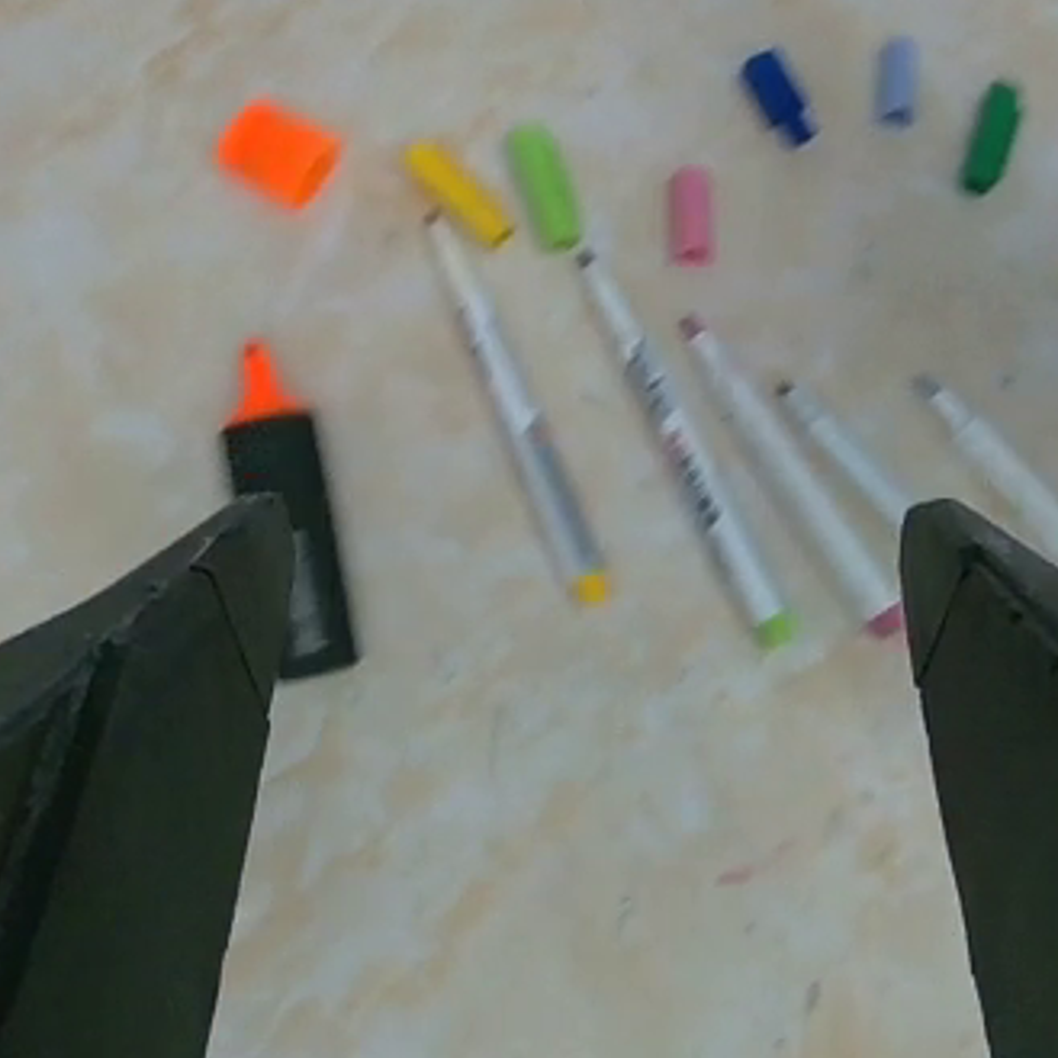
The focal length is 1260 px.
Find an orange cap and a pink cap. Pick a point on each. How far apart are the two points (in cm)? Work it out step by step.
Orange cap: pixel (281, 152), depth ≈ 39.4 cm
Pink cap: pixel (689, 194), depth ≈ 40.5 cm
Difference in the image plane ≈ 12.9 cm
Depth difference = 40.5 - 39.4 = 1.1 cm
Distance = √(difference in the image plane² + depth difference²) = √(12.9² + 1.1²) = 12.9 cm
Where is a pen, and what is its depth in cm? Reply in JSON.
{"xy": [574, 554], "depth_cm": 35.7}
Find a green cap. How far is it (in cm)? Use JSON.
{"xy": [532, 152], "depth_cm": 40.3}
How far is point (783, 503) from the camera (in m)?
0.38
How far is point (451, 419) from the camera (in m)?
0.38
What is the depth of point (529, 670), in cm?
35.2
